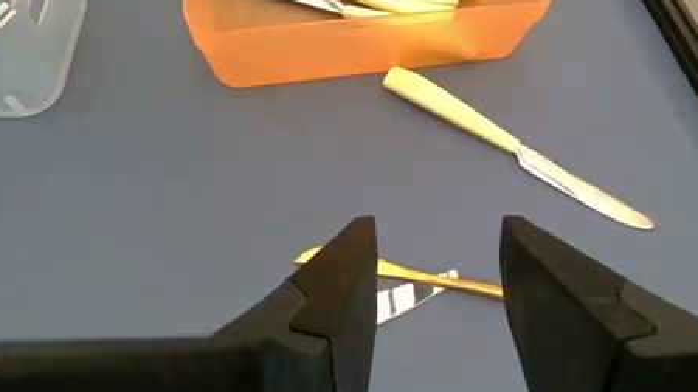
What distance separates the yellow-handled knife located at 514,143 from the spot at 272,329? About 32.6 centimeters, straight-line.
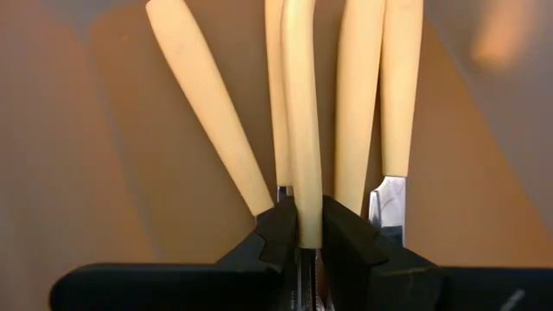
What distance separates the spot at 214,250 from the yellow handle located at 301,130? About 6.1 centimeters, straight-line.
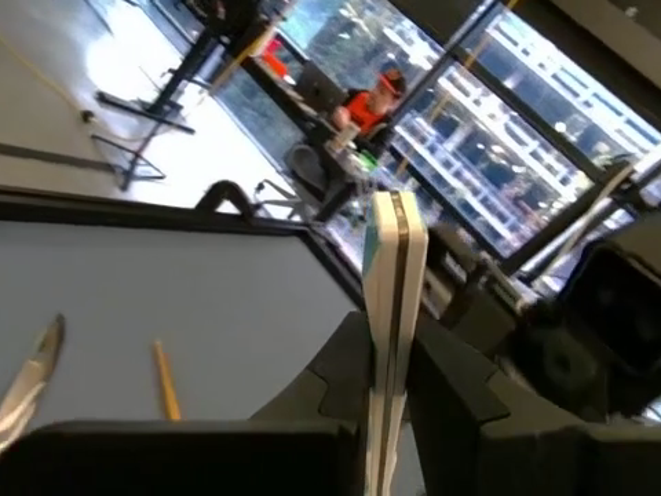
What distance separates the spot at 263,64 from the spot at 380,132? About 117.7 centimeters, straight-line.
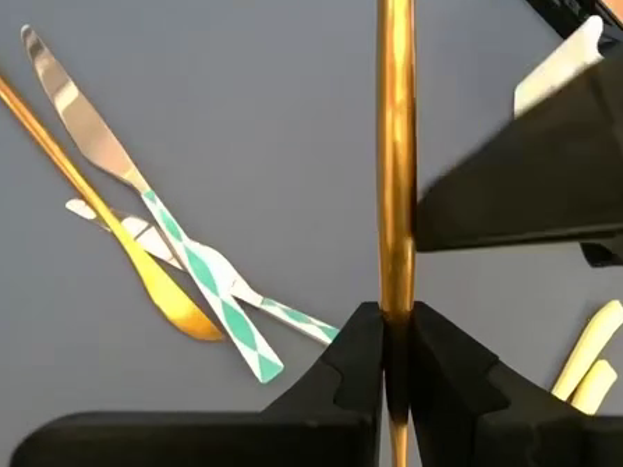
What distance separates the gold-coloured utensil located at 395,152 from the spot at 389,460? About 22.8 centimeters, straight-line.
